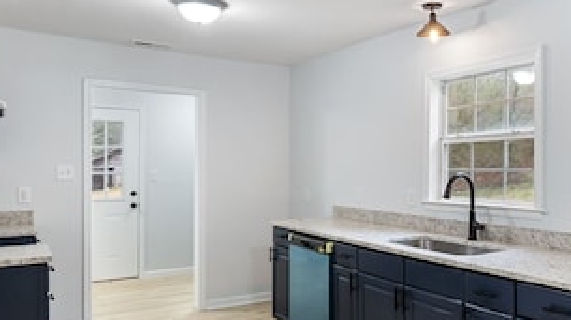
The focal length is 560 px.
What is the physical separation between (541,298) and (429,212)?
1599 millimetres

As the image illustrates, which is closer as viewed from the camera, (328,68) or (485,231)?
(485,231)

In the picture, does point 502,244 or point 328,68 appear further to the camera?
point 328,68

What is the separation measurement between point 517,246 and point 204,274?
3.08 m

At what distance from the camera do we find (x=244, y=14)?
3.82m

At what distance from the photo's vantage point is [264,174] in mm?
5521

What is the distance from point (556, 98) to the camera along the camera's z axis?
2.80 m

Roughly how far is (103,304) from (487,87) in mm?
4145

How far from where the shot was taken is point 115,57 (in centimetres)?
489

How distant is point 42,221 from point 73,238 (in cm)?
26

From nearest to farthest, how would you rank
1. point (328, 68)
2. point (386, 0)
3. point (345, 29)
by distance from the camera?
point (386, 0), point (345, 29), point (328, 68)

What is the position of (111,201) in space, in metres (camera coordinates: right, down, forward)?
(-1.99, 0.50, 6.96)

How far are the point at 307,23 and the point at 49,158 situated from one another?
2258mm

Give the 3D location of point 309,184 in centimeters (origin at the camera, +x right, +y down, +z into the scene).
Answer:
(25, 23, 525)

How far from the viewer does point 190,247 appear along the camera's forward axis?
23.9 ft

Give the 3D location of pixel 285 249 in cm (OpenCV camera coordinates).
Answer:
(2, 68, 425)

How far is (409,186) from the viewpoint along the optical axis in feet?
12.9

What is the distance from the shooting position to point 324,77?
5044 millimetres

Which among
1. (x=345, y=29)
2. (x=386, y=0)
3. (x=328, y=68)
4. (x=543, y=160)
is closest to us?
(x=543, y=160)

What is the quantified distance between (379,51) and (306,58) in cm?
109

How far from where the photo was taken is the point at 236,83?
5.39 m

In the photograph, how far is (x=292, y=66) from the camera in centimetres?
559
